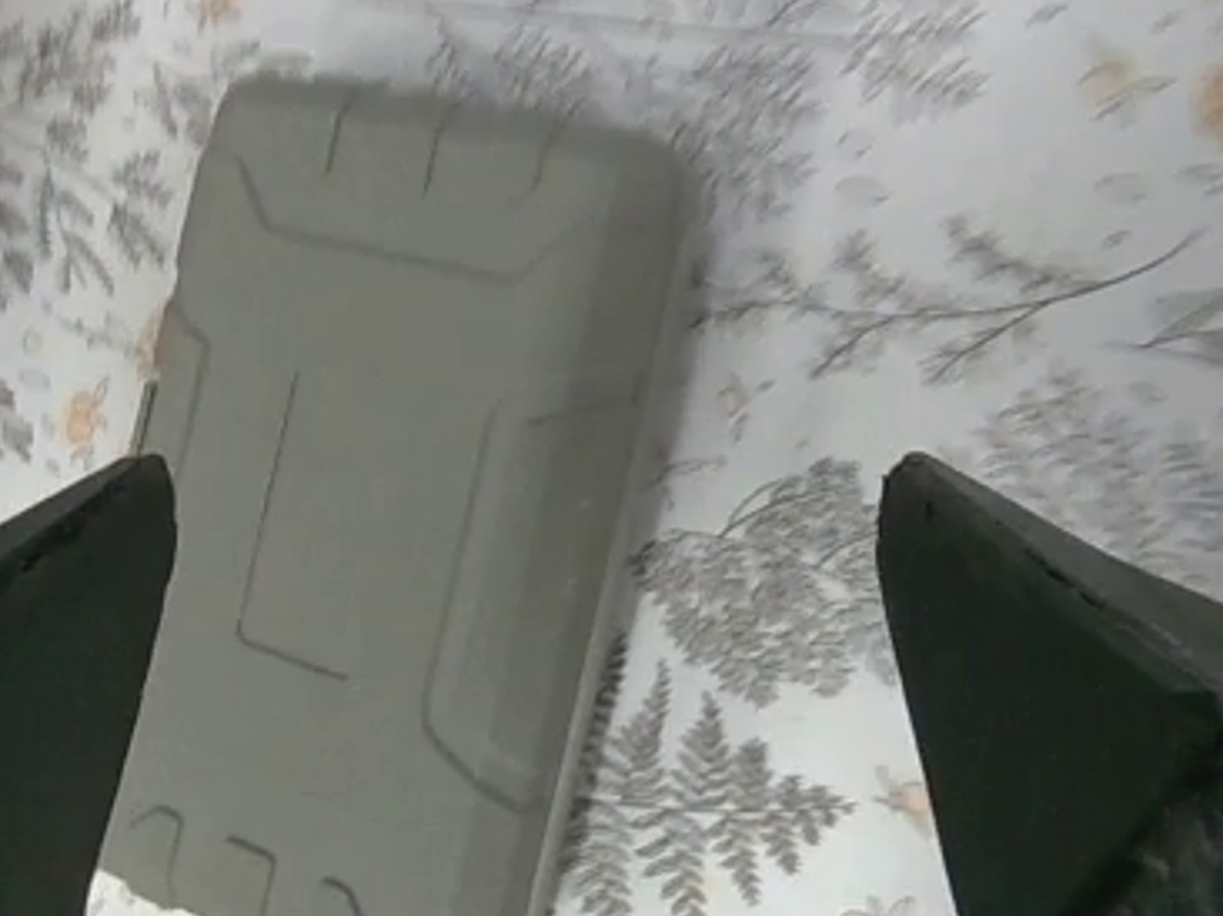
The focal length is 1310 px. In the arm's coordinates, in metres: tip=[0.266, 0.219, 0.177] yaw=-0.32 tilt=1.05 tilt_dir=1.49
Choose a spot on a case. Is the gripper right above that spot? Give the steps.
Case: at (422, 319)
Spot straight below the gripper: (799, 494)
Gap right in the image: about -0.072 m
Gap up in the image: about 0.038 m
Image right, in the arm's axes = (cos(yaw), sin(yaw)) = (cos(-0.32), sin(-0.32)) = (0.949, -0.315)
Image up, in the arm's axes = (-sin(yaw), cos(yaw)) = (0.315, 0.949)
Move = gap right * image right + gap up * image up = -0.072 * (0.949, -0.315) + 0.038 * (0.315, 0.949) = (-0.056, 0.059) m
Goal = tip + move = (0.266, 0.219) + (-0.056, 0.059) = (0.210, 0.278) m
Length of the move = sqrt((-0.056)^2 + 0.059^2) = 0.081 m
Lined up (within 0.02 m)? 0.081 >= 0.02, so no
